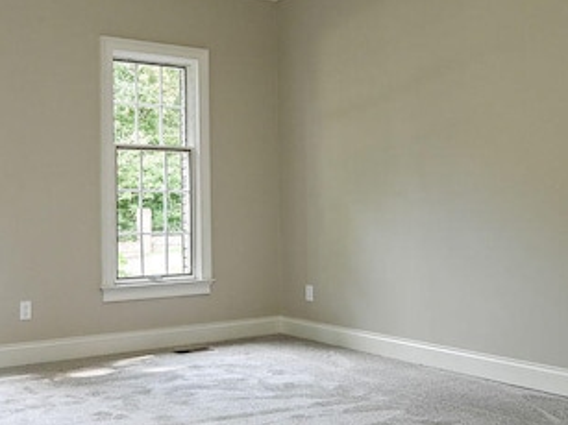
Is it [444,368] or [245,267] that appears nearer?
[444,368]

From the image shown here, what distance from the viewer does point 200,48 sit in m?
5.89

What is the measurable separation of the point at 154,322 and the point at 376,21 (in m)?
2.69

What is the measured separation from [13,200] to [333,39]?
8.67 feet

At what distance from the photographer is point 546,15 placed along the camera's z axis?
14.8 ft

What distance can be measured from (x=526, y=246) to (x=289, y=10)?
2.79m

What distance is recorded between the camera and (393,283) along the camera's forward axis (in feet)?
17.8

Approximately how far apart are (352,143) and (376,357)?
1529mm

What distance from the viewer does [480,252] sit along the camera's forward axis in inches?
192

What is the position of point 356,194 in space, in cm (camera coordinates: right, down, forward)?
(51, -13, 569)

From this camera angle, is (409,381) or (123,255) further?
(123,255)

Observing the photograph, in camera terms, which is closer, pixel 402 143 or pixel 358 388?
pixel 358 388

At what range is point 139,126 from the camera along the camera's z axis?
5.69 metres

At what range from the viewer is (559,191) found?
4459 mm

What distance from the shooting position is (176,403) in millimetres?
4036

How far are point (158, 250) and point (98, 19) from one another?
69.8 inches

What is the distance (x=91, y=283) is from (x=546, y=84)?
125 inches

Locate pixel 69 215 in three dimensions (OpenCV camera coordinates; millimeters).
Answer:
(-1486, 22, 5205)

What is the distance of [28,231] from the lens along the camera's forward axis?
5.02 meters

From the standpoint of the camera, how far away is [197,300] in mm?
5865

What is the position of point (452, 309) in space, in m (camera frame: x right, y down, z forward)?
(1.04, 0.60, 5.03)
